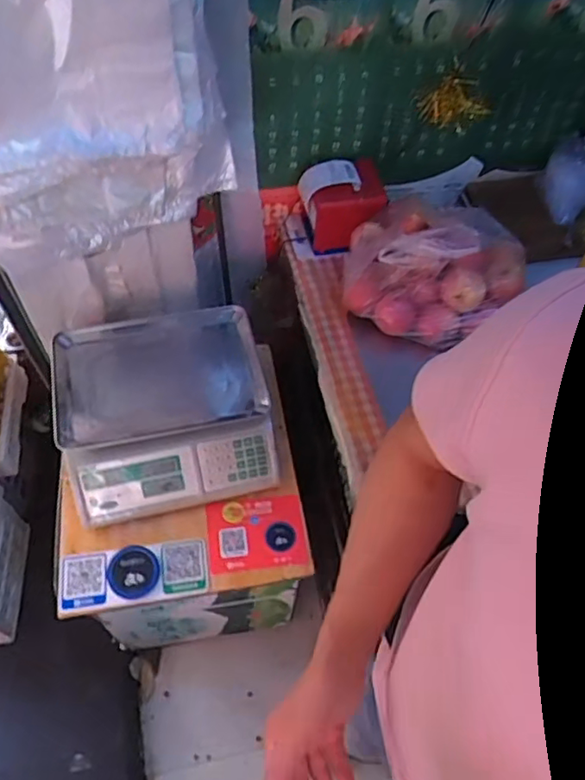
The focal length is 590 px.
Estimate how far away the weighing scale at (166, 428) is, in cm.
98.6
